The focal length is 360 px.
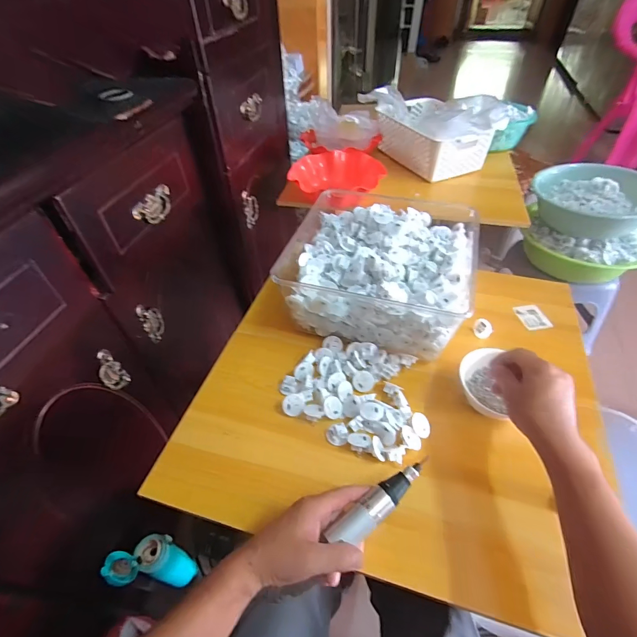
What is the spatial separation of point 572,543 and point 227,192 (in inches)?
30.46

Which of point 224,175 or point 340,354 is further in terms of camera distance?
point 224,175

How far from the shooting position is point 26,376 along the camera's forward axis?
0.445m

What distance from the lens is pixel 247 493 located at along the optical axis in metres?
0.475

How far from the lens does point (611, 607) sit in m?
0.290

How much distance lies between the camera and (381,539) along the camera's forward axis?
0.455 m

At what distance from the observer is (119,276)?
560mm

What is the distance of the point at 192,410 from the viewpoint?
0.555 m

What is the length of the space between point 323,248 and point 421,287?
187mm

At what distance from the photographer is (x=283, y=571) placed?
14.12 inches

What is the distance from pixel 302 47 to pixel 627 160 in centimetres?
142.8

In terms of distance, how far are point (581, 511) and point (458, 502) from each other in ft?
0.787

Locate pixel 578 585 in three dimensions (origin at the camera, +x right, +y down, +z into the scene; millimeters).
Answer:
(231, 237, 322)

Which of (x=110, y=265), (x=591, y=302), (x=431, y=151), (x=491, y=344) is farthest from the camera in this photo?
(x=591, y=302)

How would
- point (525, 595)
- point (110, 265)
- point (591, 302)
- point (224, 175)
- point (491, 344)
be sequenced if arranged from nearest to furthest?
point (525, 595) → point (110, 265) → point (491, 344) → point (224, 175) → point (591, 302)

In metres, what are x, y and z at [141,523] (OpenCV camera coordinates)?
(-0.356, 0.412, 0.729)

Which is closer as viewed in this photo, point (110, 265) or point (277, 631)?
point (277, 631)

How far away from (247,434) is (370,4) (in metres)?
2.354

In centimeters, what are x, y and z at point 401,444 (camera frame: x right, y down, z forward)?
(11.5, 17.6, 50.5)

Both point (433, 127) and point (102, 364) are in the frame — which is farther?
point (433, 127)

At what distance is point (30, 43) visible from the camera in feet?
1.258

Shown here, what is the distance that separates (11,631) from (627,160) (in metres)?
2.277

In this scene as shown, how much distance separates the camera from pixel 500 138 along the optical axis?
0.999 m
